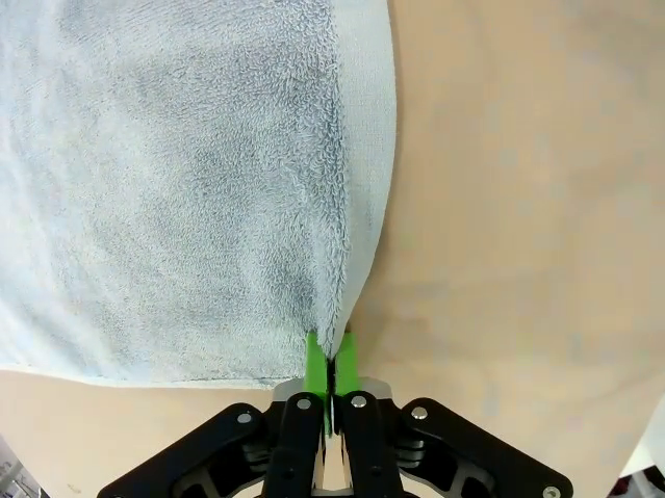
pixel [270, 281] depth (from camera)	14.2 cm
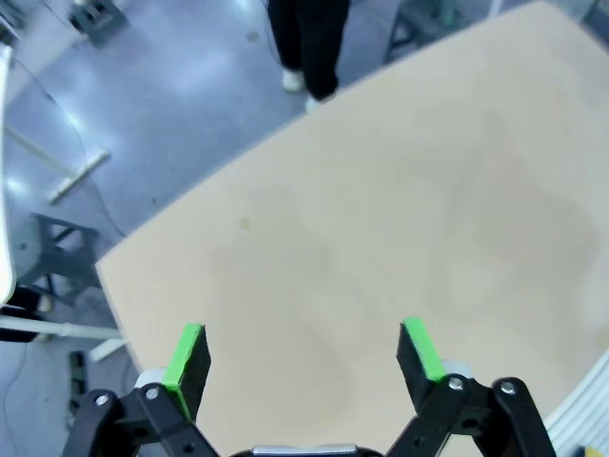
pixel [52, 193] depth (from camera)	165.4 cm
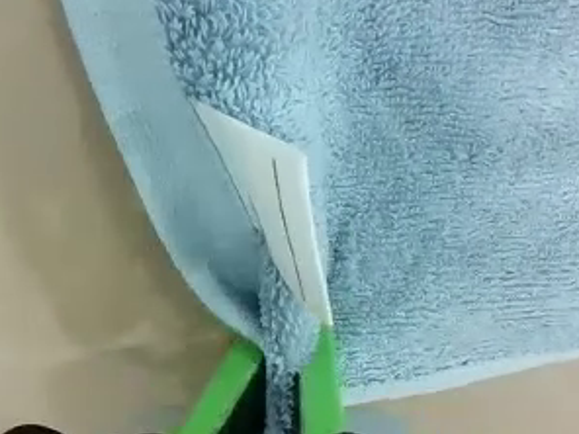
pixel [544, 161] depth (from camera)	14.4 cm
